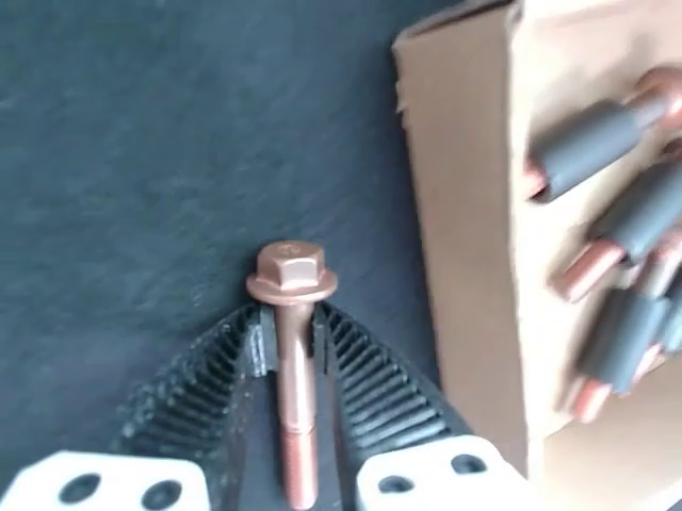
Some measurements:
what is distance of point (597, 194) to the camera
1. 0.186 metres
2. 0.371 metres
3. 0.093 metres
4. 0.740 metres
1. 0.186 metres

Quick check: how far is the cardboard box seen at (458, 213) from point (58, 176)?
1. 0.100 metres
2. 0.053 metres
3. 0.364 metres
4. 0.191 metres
1. 0.100 metres

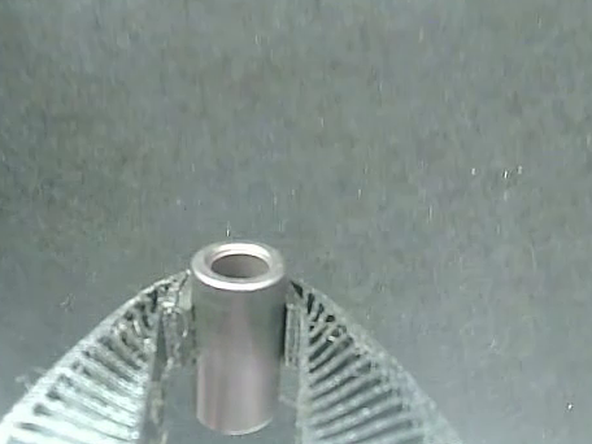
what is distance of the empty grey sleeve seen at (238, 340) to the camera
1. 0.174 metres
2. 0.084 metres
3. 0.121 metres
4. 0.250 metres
3. 0.121 metres

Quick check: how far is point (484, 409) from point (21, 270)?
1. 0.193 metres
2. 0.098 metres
1. 0.193 metres

